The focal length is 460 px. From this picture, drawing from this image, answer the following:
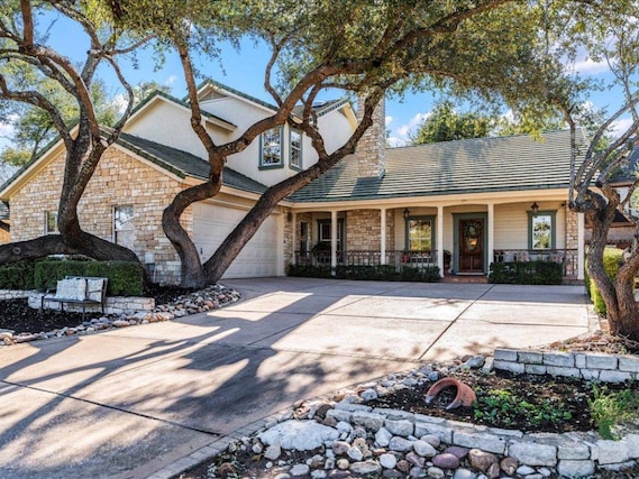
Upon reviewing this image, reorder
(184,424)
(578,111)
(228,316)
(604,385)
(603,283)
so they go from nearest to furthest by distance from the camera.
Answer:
1. (184,424)
2. (604,385)
3. (603,283)
4. (578,111)
5. (228,316)

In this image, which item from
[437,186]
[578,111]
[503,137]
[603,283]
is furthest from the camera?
[503,137]

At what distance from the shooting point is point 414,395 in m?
4.16

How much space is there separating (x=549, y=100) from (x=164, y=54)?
25.8 feet

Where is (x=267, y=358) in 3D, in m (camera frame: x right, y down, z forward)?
(-0.63, 1.45, 5.63)

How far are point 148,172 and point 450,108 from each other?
27.7 ft

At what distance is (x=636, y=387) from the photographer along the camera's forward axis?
4.31 m

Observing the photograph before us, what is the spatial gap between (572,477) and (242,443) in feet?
7.13

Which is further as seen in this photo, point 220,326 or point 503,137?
point 503,137

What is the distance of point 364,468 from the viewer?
2970mm

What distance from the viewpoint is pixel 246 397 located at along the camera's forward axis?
4.30 meters

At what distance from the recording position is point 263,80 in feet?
35.8

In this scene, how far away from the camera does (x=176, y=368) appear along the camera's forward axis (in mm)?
5229

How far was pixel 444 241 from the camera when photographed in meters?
17.3

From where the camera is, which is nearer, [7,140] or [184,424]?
[184,424]

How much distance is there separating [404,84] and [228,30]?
163 inches

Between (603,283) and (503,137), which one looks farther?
(503,137)

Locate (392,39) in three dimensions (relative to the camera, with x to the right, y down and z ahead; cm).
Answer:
(137, -377, 876)

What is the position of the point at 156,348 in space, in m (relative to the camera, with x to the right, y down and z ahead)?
(-2.20, 1.47, 6.20)

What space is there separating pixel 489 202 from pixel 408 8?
355 inches

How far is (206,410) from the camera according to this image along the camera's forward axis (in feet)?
13.1

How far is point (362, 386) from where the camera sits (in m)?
4.42

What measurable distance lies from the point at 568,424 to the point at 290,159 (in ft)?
47.7
